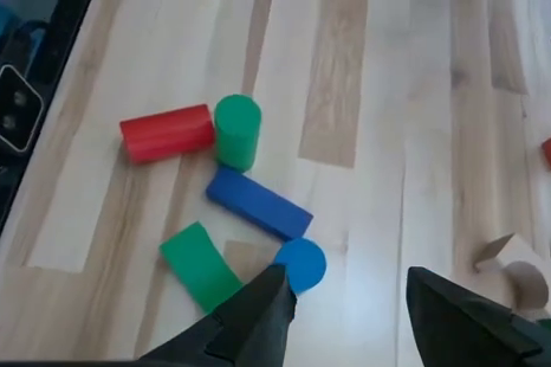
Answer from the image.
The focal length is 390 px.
### If the gripper has to get closer to the red cylinder at x=168, y=134, which way should it move vertically in the image, down or up?
up

### On which side of the green cylinder at x=235, y=111 do the gripper's jaws appear in the photo, left or right?
right

### Sideways direction to move the gripper toward the red cylinder at x=168, y=134?
left

### down or up in the image to keep the gripper away from the green cylinder at x=235, y=111?
down

